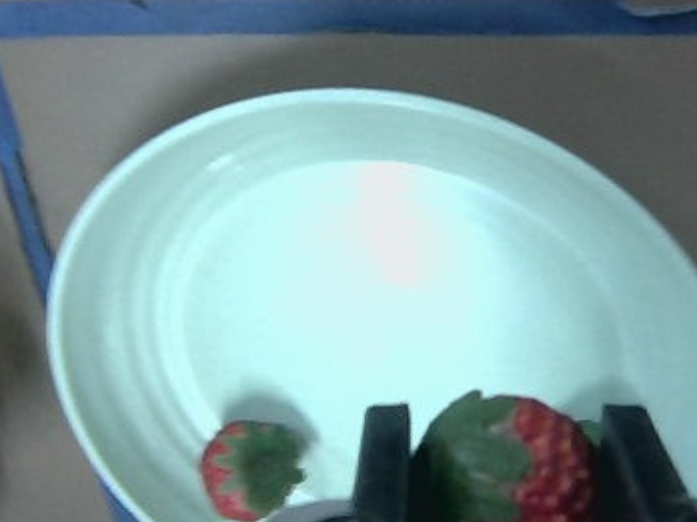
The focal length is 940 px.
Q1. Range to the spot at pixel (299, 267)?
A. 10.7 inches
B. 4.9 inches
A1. A.

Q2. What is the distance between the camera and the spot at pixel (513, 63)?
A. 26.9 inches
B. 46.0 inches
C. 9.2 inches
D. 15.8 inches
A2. C.

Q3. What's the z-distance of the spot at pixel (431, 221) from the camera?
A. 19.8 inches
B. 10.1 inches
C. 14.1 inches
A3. B.

